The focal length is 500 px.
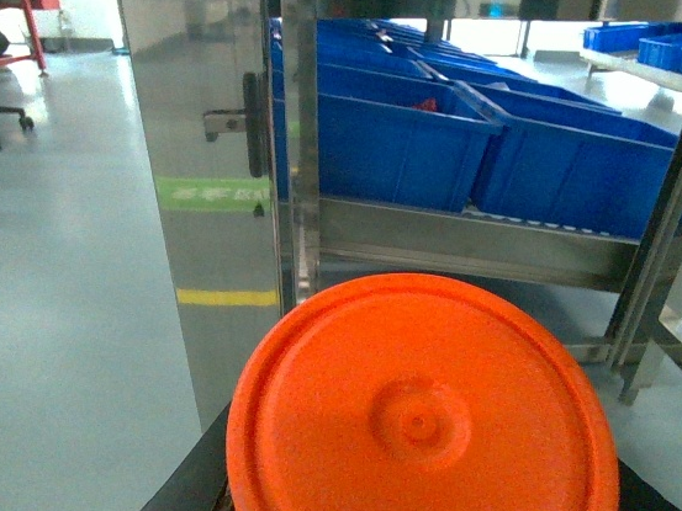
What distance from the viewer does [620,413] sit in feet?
2.877

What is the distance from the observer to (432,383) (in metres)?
0.063

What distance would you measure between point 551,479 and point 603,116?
1.284 meters

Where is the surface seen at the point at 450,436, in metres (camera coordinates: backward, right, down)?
(-0.062, 0.014, 0.023)

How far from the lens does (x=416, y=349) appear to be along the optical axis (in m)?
0.064

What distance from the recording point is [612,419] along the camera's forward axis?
864mm

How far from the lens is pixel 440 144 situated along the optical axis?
81.7 cm

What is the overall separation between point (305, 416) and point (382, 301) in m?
0.018

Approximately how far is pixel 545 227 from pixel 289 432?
35.41 inches

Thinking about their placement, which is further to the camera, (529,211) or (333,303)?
(529,211)

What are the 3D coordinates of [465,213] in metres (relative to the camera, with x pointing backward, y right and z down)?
(-0.851, 0.211, -0.071)

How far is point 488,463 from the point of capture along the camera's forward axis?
0.201ft

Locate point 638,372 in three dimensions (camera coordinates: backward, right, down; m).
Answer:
(-0.847, 0.517, 0.205)

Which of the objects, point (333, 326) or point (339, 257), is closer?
point (333, 326)

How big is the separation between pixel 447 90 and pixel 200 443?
1111 millimetres

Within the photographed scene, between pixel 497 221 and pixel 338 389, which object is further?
pixel 497 221

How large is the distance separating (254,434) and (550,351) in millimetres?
41

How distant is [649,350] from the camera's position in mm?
819

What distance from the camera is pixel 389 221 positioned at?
824 mm

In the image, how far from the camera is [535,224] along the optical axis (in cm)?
87.4

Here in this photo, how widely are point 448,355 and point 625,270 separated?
3.231 ft
